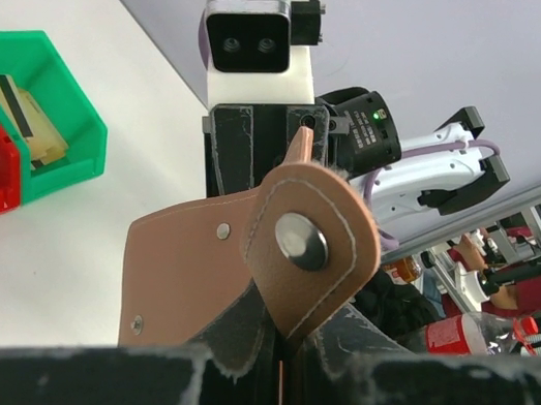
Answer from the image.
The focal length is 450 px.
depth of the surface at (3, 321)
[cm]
46.0cm
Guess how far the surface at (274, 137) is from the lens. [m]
0.237m
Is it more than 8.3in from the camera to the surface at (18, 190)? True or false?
true
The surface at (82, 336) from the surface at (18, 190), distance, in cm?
17.4cm
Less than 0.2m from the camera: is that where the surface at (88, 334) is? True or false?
false
